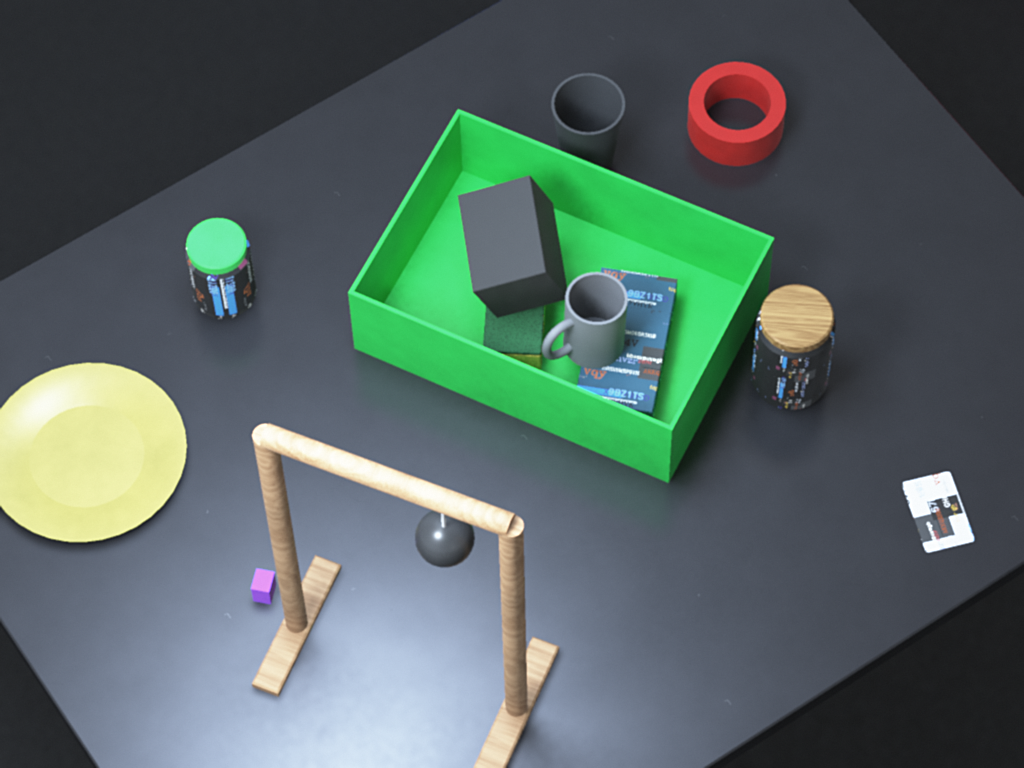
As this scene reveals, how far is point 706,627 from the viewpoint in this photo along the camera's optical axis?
3.44m

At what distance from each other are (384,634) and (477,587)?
11.1 centimetres

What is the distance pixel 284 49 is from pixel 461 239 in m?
1.07

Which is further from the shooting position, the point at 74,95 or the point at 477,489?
the point at 74,95

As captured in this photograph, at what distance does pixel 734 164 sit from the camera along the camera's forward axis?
371.0 cm

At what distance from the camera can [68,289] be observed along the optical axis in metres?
3.65

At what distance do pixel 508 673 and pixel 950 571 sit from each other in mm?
507

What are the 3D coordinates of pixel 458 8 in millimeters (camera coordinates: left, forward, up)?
(76, 4690, 536)

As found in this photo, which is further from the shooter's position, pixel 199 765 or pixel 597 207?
pixel 597 207

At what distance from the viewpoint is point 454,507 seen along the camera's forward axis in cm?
301.6

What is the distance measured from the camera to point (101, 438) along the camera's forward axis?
3.55 meters

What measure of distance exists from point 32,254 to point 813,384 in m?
1.40

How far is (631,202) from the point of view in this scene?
11.793 feet

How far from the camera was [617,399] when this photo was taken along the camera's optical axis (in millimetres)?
3523

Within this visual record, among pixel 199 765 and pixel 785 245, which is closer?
pixel 199 765

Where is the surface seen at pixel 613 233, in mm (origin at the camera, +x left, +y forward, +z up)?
(-113, 3668, 168)

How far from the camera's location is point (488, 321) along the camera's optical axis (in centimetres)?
356.8

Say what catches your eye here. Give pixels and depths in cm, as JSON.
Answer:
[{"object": "cup", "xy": [588, 117], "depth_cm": 369.5}, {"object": "mug", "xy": [591, 322], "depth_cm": 346.3}]
